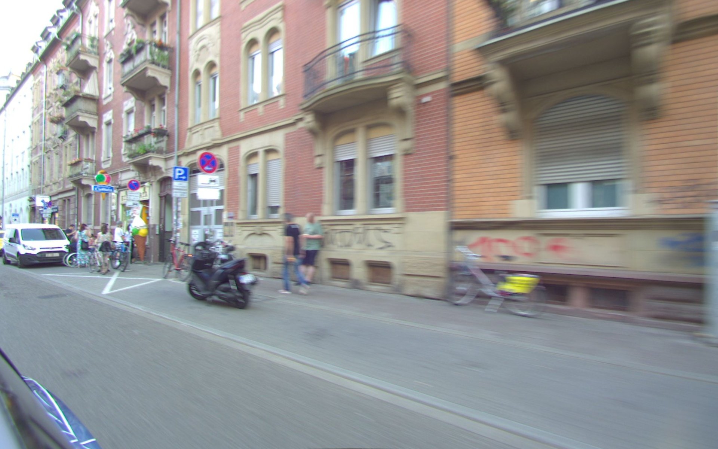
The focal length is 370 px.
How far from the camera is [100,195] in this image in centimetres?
2107

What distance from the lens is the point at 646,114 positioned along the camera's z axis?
547cm

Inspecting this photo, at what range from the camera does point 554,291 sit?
629cm

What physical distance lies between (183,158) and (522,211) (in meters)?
13.1

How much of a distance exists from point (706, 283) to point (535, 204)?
7.87 ft

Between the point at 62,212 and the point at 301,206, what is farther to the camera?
the point at 62,212

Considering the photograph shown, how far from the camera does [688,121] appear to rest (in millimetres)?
5141

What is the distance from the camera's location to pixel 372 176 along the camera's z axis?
886 centimetres

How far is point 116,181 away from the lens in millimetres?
19571

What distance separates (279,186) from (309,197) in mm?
1798

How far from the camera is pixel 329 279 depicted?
30.8 feet

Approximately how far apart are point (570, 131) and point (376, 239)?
424 centimetres

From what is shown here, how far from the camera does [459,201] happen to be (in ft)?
23.7

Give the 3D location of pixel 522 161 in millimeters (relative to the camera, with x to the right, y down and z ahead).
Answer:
(2961, -1058, 6546)

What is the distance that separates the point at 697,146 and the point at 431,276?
14.4 ft

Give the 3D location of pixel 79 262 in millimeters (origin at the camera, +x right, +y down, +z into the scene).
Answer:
(-10889, 1515, 14840)

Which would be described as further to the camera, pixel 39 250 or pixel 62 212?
pixel 62 212

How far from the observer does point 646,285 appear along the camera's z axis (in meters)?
5.37

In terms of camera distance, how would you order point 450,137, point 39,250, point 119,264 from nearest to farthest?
point 450,137, point 119,264, point 39,250

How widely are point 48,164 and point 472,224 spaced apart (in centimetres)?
3554

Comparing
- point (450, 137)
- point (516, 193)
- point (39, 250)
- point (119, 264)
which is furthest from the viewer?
point (39, 250)

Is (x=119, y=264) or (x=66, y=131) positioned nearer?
(x=119, y=264)

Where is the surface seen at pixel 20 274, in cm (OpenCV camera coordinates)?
(-1176, 177, 1316)
